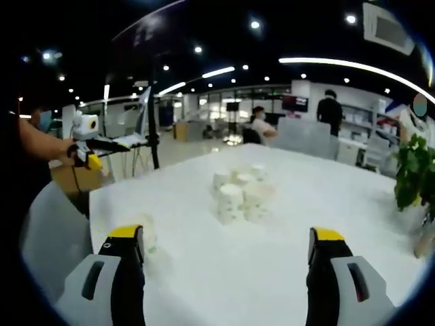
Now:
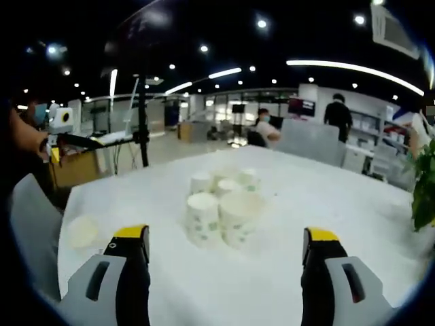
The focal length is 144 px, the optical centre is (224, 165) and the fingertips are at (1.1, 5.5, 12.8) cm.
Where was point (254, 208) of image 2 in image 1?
[266, 194]
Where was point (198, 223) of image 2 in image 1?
[230, 206]
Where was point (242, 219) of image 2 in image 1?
[260, 200]
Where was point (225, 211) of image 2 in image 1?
[249, 195]
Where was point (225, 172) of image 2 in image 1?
[240, 168]
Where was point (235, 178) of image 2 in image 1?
[249, 172]
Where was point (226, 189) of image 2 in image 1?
[245, 180]
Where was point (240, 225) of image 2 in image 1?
[259, 204]
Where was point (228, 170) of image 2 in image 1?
[242, 166]
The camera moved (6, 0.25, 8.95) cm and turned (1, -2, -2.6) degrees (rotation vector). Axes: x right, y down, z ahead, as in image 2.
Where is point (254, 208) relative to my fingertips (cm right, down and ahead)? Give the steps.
Same point in image 1: (266, 194)
Lens distortion: too large to triangulate
Estimated depth ≈ 22.1 cm
Right of the camera ≈ 4.8 cm
Down from the camera ≈ 7.1 cm
Offset = (right, down, depth) - fingertips = (4.8, 7.1, 22.1) - (1.1, 5.5, 12.8) = (3.7, 1.6, 9.3) cm
If I closed now, would that point be between the fingertips? no
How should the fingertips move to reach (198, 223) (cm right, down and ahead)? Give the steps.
Same point in image 1: (230, 206)
Lens distortion: too large to triangulate
Estimated depth ≈ 21.4 cm
Right of the camera ≈ -4.2 cm
Down from the camera ≈ 9.4 cm
Offset = (right, down, depth) - fingertips = (-4.2, 9.4, 21.4) - (1.1, 5.5, 12.8) = (-5.3, 3.9, 8.6) cm
If I closed now, would that point be between the fingertips? no
